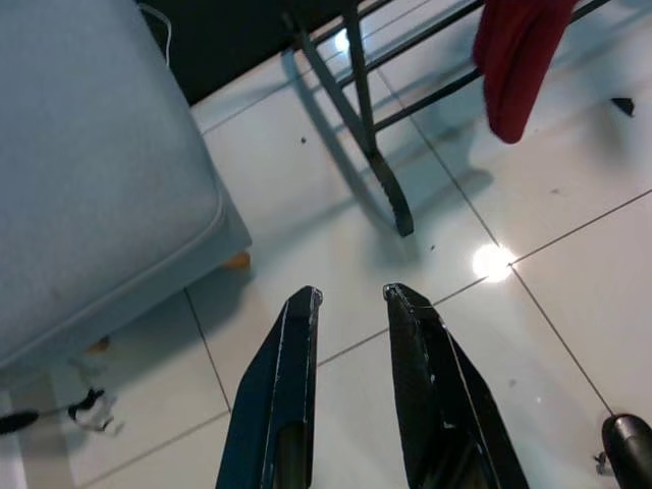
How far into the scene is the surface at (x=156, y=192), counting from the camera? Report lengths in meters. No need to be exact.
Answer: 0.48 m
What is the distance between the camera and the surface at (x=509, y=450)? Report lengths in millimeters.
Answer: 65 mm
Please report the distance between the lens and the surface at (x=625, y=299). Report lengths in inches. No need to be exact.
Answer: 25 in
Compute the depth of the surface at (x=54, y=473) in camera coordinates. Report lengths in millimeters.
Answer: 769 mm
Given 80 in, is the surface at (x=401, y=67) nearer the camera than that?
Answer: yes
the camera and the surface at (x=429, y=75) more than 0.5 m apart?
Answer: yes
